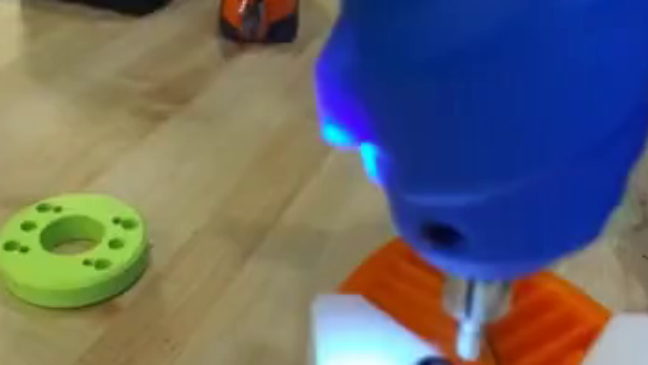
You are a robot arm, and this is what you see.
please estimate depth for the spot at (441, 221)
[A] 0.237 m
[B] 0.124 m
[B] 0.124 m
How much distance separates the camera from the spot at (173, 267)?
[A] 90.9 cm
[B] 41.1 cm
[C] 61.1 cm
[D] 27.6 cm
[B] 41.1 cm
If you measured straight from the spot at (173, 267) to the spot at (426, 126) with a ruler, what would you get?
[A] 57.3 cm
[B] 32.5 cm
[B] 32.5 cm
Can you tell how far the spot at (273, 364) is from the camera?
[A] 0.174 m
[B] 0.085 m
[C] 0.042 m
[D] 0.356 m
[D] 0.356 m
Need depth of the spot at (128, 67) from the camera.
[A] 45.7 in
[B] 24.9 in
[B] 24.9 in
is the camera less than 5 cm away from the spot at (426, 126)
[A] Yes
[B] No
[B] No
